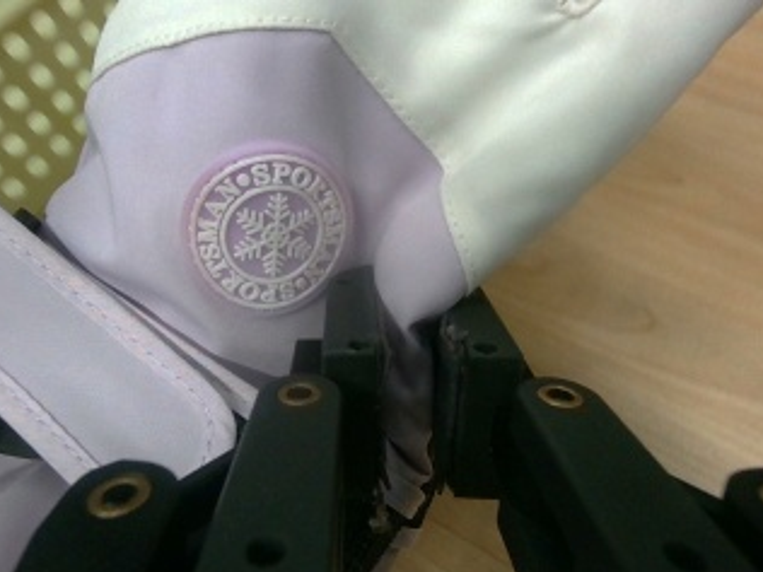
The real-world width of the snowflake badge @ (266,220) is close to 2.7 centimetres.
